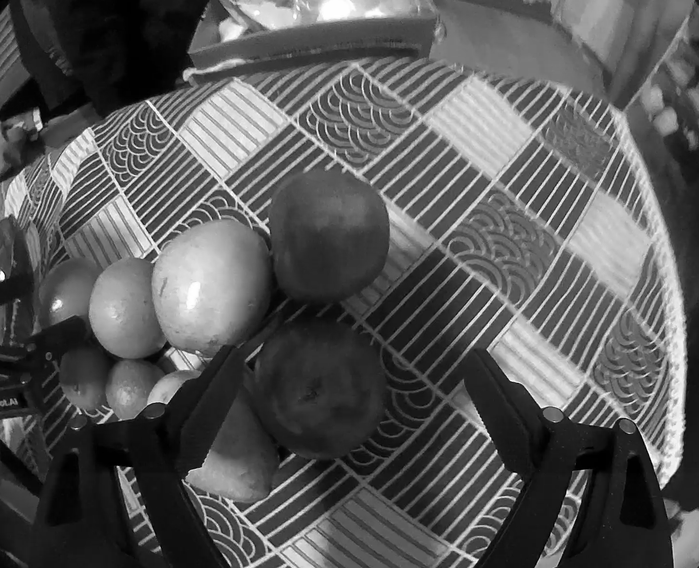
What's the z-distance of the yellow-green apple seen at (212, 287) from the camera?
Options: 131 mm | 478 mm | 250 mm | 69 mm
131 mm
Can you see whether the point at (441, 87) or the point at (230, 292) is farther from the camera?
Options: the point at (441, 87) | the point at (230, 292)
the point at (441, 87)
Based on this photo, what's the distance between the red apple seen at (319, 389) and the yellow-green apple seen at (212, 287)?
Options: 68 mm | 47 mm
68 mm
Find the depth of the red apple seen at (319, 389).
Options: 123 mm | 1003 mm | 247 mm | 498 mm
123 mm
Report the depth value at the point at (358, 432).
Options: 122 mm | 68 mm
122 mm
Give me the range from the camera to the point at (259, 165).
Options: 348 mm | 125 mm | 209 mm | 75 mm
209 mm
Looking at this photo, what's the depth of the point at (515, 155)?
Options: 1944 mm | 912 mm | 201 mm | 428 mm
201 mm
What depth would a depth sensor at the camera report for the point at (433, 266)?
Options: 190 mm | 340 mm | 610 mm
190 mm
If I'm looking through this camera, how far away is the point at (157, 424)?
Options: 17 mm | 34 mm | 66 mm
66 mm
